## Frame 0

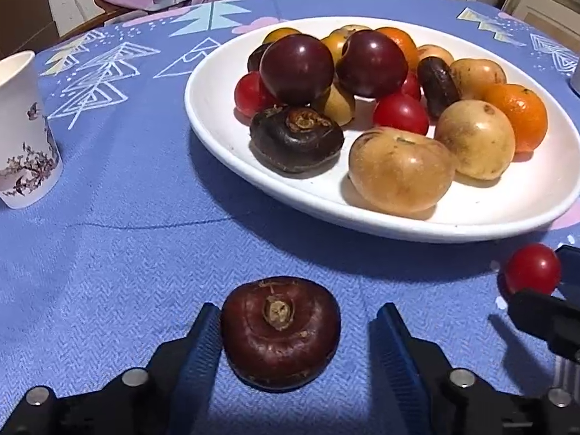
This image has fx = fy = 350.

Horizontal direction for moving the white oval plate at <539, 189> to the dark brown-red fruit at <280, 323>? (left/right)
left
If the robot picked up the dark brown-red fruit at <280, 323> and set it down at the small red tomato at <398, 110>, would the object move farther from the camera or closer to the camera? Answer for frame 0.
farther
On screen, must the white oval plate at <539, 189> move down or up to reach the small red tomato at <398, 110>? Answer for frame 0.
up
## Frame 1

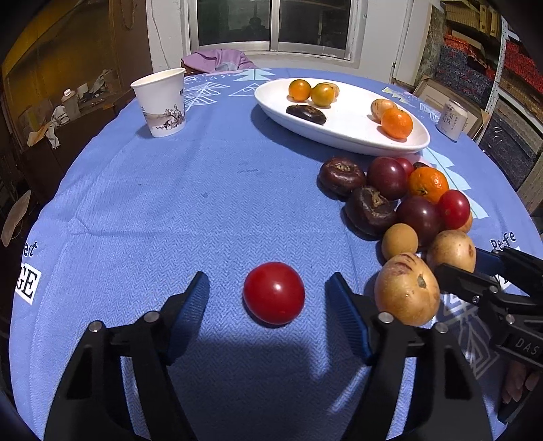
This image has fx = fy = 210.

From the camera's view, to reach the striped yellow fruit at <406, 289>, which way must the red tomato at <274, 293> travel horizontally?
right
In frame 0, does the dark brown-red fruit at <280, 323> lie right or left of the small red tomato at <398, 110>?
left
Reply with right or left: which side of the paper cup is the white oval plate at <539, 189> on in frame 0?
right
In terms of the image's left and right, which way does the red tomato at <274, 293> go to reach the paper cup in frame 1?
left
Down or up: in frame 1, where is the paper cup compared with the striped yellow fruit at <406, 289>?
up
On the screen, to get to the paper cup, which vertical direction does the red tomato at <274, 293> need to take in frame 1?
up
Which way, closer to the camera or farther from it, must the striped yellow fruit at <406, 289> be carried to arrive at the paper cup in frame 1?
farther
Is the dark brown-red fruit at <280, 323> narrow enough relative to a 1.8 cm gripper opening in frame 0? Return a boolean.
false
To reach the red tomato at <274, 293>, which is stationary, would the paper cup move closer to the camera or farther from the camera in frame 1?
closer
